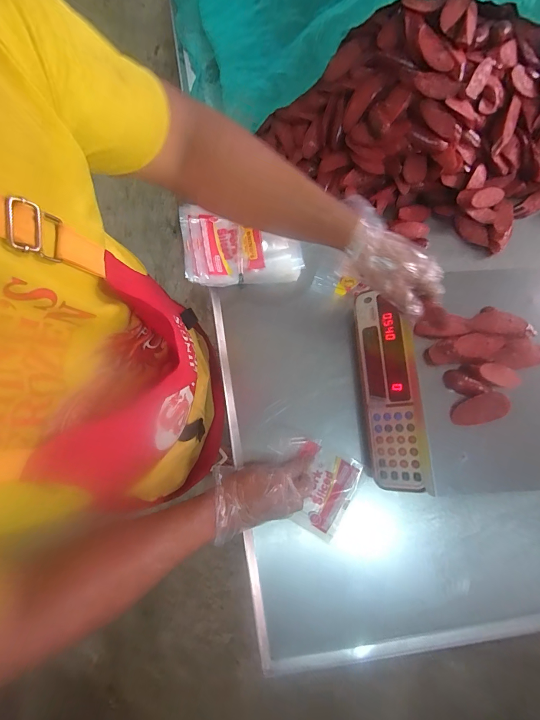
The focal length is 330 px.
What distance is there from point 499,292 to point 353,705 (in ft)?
5.551

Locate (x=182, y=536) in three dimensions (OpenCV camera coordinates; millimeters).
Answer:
(-123, 249, 466)

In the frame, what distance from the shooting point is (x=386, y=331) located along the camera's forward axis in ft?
1.907

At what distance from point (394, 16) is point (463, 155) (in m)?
0.257

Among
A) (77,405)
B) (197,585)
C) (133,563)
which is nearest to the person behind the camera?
(77,405)

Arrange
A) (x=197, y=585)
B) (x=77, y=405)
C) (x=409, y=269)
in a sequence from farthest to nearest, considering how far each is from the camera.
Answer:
1. (x=197, y=585)
2. (x=409, y=269)
3. (x=77, y=405)

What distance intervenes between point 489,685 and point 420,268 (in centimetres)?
176.2

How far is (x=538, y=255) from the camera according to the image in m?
0.680

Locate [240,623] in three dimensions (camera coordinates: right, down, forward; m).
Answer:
(-0.105, 0.947, 1.184)

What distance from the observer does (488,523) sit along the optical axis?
62.0 cm

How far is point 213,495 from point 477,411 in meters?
0.418

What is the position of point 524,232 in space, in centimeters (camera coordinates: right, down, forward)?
(52.9, -26.5, 68.6)

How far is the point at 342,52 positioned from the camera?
590 mm

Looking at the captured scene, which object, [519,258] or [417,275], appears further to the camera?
[519,258]

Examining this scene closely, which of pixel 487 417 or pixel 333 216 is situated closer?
pixel 333 216

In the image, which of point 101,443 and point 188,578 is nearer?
point 101,443

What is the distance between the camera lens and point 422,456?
0.520 metres

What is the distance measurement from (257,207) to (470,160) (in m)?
0.491

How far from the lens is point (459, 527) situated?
2.091 feet

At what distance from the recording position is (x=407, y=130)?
1.913ft

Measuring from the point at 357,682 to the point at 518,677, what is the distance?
0.621 meters

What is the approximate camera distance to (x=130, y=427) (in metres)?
0.335

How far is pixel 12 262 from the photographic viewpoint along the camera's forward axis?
0.208 m
